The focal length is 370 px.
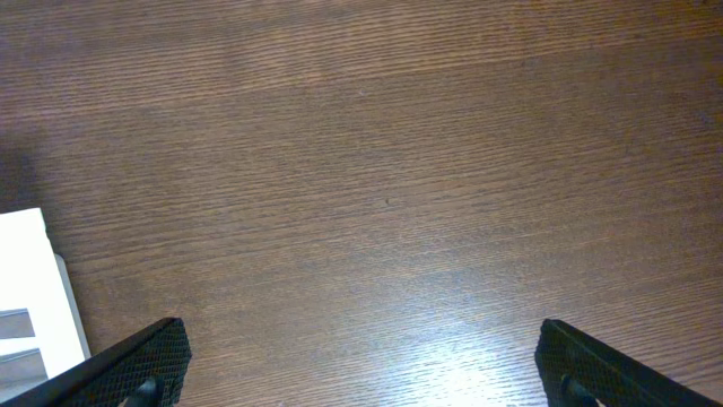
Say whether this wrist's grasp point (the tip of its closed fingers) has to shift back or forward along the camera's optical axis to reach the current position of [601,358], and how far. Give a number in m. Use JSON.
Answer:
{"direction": "back", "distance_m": 0.024}

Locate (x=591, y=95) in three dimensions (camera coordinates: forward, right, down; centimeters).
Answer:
(27.1, 17.4, -7.9)

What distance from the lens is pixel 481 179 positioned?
0.858ft

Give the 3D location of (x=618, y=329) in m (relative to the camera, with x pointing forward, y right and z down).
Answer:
(0.281, 0.202, 0.099)

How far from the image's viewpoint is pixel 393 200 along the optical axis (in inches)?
9.98

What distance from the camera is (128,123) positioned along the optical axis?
0.751 feet

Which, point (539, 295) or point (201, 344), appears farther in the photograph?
point (539, 295)

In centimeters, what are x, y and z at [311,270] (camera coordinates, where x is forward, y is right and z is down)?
(24.8, -3.2, 4.6)

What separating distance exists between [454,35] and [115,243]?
0.264 m

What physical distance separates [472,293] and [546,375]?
17.8 centimetres

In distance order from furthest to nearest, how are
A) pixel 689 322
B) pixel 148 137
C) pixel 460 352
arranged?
pixel 689 322 → pixel 460 352 → pixel 148 137

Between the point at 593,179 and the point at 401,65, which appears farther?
the point at 593,179

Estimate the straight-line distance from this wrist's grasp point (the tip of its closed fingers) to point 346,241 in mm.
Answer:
156

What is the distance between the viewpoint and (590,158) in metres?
0.273

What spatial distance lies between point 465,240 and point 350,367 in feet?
0.396

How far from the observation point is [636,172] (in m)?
0.278

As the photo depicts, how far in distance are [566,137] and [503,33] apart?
89 mm

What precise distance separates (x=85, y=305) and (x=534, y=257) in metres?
0.307

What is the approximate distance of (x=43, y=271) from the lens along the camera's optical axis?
180mm

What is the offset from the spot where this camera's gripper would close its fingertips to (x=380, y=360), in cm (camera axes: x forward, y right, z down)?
(16.2, 1.6, 7.6)

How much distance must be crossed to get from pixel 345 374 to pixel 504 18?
0.902 ft

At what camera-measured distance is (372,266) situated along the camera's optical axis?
0.253 meters

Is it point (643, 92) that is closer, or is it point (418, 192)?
point (418, 192)

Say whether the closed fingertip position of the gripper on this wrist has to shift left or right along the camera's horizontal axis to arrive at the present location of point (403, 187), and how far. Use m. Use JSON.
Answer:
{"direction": "right", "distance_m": 0.032}

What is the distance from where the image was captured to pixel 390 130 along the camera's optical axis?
0.825 ft

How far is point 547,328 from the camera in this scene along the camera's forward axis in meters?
0.090

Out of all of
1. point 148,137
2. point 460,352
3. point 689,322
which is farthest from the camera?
point 689,322
